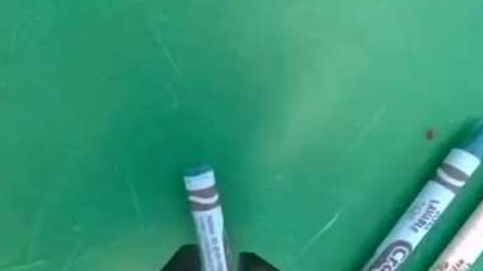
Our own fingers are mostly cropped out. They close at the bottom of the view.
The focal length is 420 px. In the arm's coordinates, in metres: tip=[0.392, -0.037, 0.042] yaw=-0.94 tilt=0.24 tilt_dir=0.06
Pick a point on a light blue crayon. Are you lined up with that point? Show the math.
Light blue crayon: pixel (210, 243)
Spot straight below the gripper: (220, 257)
Offset right in the image ~ -0.003 m
Offset up in the image ~ 0.004 m
Image right, in the arm's axes = (cos(yaw), sin(yaw)) = (cos(-0.94), sin(-0.94)) = (0.590, -0.808)
Image up, in the arm's axes = (-sin(yaw), cos(yaw)) = (0.808, 0.590)
Move = offset right * image right + offset up * image up = -0.003 * (0.590, -0.808) + 0.004 * (0.808, 0.590) = (0.001, 0.005) m
Target = tip + move = (0.392, -0.037) + (0.001, 0.005) = (0.393, -0.032) m
Length of the move = sqrt(0.001**2 + 0.005**2) = 0.005 m
Lined up (within 0.02 m)? 0.005 < 0.02, so yes
